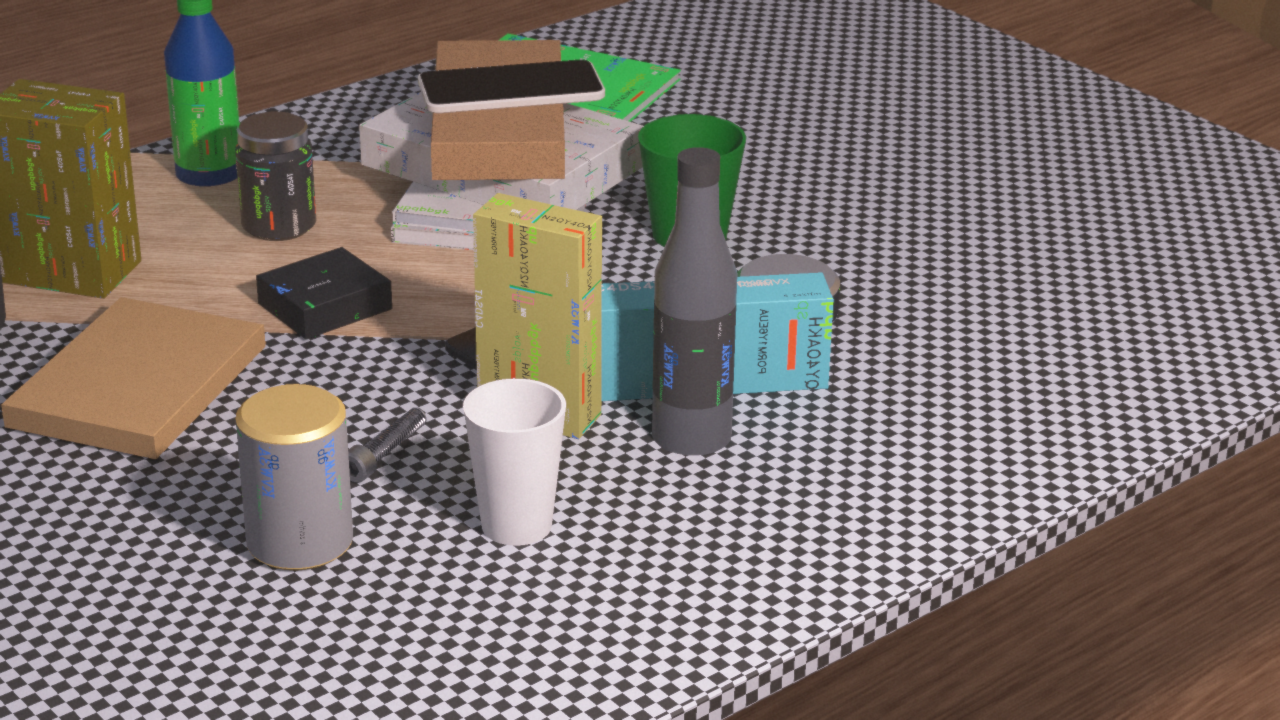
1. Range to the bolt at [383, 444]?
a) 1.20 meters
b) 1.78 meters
b
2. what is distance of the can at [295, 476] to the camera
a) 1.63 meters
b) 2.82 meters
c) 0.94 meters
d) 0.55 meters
a
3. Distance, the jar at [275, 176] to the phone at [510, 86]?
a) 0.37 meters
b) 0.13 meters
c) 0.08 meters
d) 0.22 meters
d
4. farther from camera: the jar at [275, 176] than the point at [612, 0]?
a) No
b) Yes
a
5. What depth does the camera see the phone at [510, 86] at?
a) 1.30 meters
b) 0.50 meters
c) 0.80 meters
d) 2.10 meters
d
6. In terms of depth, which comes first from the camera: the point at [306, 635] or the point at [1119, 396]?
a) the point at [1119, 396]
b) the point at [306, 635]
b
